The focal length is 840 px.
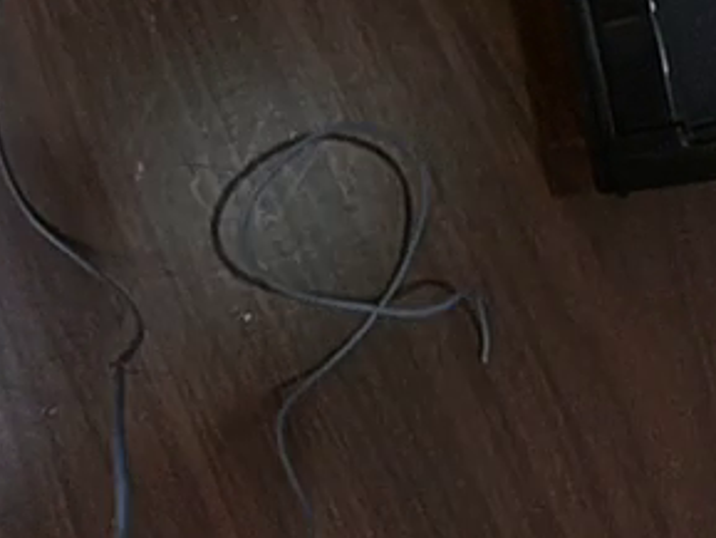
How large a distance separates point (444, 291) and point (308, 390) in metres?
0.046

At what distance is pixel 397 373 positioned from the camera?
0.763ft

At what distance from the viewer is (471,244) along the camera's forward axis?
235 mm

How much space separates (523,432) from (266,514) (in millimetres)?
78

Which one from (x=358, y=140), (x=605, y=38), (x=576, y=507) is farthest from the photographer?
(x=576, y=507)

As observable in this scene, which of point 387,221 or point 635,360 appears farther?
point 635,360

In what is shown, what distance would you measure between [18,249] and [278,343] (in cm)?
7.3

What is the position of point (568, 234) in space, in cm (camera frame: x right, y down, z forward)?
(6.2, -1.0, 24.2)

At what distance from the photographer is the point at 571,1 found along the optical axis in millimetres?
205

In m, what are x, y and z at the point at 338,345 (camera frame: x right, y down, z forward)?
(-0.005, 0.021, 0.228)

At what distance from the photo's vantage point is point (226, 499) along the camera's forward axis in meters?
0.224

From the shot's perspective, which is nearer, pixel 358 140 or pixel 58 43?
pixel 58 43

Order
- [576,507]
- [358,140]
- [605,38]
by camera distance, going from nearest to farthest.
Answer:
[605,38], [358,140], [576,507]

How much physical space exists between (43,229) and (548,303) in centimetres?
14.3

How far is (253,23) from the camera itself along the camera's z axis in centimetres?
21.6

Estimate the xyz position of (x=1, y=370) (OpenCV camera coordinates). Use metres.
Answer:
(-0.093, 0.028, 0.207)

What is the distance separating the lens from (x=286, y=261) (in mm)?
223

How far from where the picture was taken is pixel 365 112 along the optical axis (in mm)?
225

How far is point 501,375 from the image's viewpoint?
0.787ft

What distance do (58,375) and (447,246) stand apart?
111mm

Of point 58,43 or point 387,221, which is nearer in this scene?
point 58,43

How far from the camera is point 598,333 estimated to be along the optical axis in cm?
24.7

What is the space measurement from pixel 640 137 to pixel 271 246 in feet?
0.328
